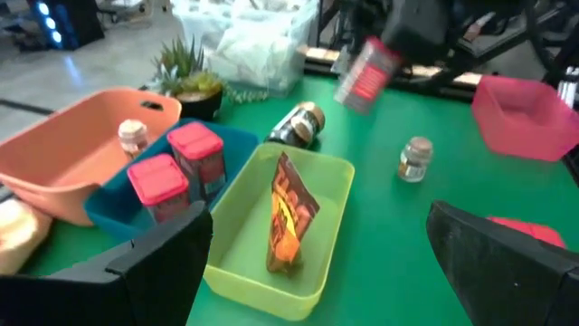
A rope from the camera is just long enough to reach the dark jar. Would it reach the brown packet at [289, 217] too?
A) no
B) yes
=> B
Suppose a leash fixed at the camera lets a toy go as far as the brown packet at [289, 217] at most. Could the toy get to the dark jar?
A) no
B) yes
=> A
